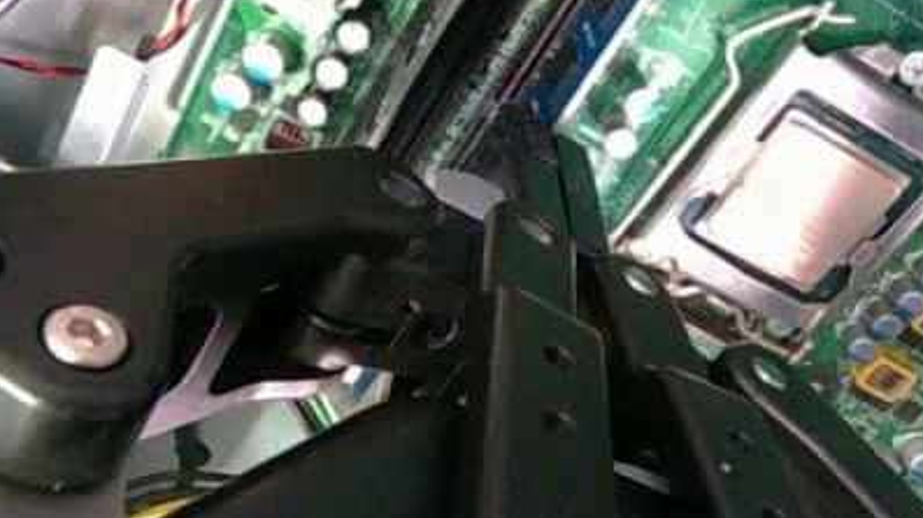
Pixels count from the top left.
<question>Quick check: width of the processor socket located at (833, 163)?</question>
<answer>approximately 5.6 cm</answer>
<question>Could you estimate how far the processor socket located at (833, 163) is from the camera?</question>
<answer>approximately 18.1 cm</answer>
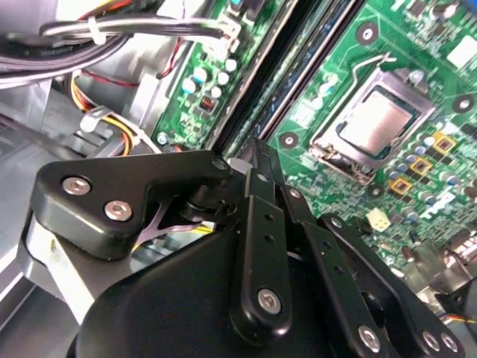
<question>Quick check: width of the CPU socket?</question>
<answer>approximately 6.7 cm</answer>
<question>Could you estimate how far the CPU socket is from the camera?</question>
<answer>approximately 18.7 cm</answer>
